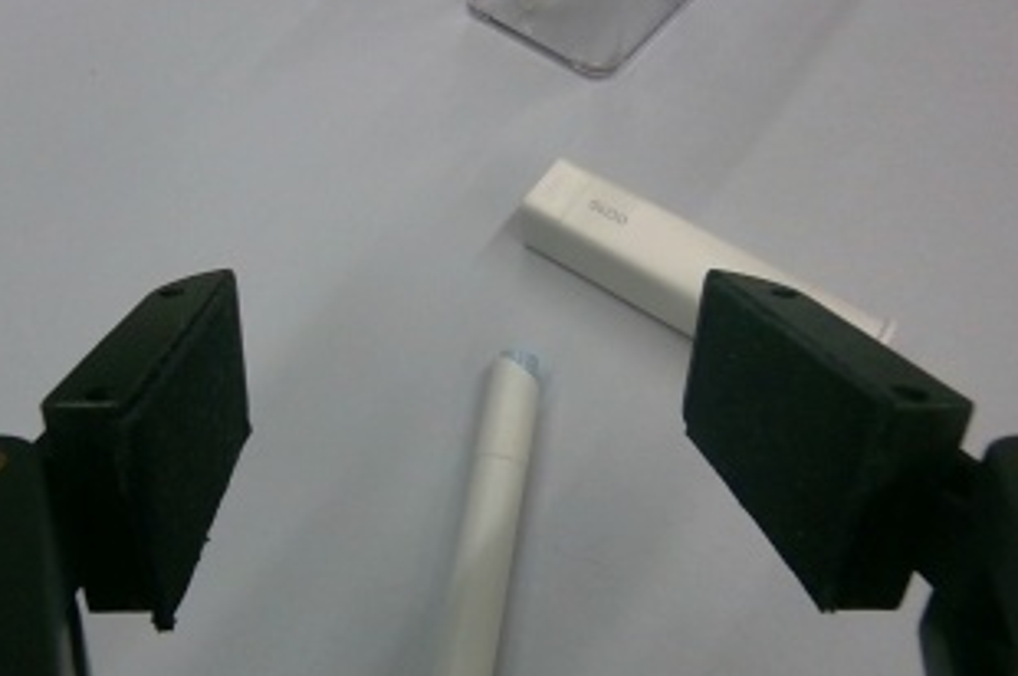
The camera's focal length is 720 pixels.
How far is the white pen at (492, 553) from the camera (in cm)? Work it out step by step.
Physical size ≈ 1.4 cm
Endpoints: (456, 548), (515, 557)
Size in pixels = √((515 - 456)² + (557 - 548)²) = 60 px
Distance from the camera = focal length × physical size / size in pixels = 720 × 1.4 / 60 = 16.8 cm
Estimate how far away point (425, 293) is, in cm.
20.2
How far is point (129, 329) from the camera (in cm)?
8.7
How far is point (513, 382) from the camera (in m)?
0.175
